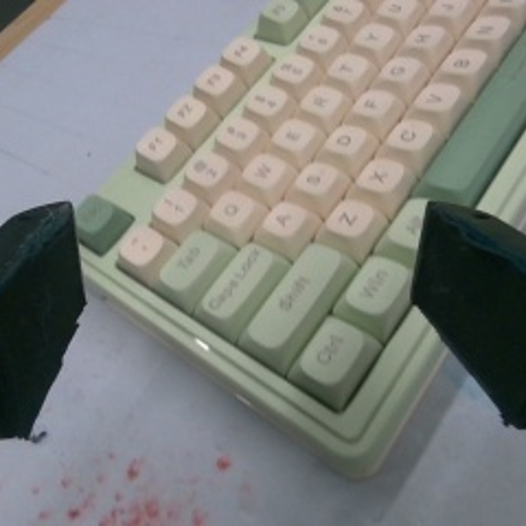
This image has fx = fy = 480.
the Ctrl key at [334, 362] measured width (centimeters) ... 1.6
